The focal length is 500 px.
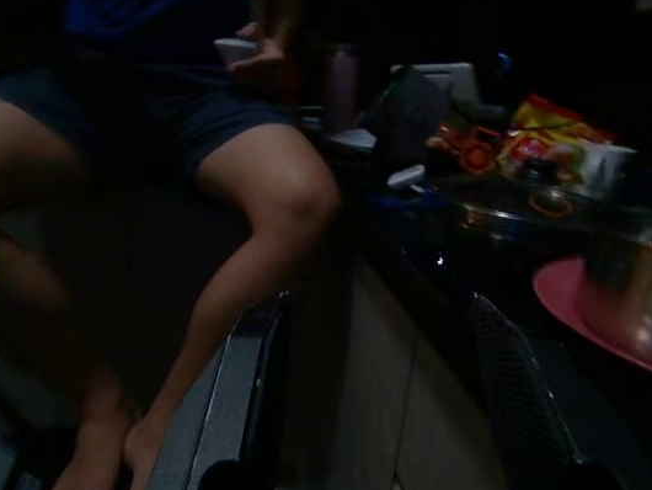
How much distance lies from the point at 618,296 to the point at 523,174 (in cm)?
45.9

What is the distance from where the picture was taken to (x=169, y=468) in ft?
0.223

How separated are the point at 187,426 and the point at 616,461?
0.061m

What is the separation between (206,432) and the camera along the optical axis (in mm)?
72

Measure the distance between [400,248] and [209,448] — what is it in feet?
1.358

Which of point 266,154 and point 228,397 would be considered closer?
point 228,397

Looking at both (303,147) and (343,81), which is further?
(343,81)

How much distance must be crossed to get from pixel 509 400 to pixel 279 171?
0.596m

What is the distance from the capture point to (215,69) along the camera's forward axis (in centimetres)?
80.0

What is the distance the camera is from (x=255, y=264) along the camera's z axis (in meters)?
0.637

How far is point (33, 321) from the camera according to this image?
2.222ft

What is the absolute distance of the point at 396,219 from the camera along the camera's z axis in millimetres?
563

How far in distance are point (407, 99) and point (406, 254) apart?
0.476 m

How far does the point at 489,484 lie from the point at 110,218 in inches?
30.62

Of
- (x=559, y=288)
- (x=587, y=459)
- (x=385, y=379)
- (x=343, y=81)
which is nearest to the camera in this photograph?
(x=587, y=459)

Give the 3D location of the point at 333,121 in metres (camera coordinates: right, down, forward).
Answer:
(0.018, -0.301, 1.196)

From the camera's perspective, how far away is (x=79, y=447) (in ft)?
2.425

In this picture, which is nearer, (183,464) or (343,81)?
(183,464)

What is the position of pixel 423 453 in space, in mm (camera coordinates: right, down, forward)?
(96, 206, 491)

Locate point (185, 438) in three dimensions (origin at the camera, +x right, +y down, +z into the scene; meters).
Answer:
(-0.020, 0.028, 0.072)

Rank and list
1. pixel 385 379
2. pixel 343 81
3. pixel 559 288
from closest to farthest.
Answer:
pixel 559 288 → pixel 385 379 → pixel 343 81

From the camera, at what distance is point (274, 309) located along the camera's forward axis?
0.319ft

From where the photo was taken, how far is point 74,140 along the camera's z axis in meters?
0.707
